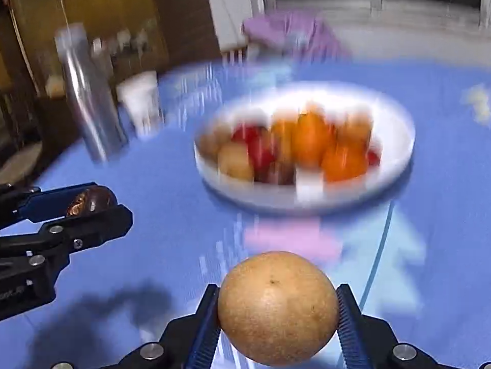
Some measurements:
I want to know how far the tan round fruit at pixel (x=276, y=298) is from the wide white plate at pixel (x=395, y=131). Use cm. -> 31.5cm
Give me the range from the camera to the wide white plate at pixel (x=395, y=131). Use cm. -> 35.3cm
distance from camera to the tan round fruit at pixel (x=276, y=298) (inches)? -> 4.0in
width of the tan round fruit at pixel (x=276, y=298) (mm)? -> 42mm
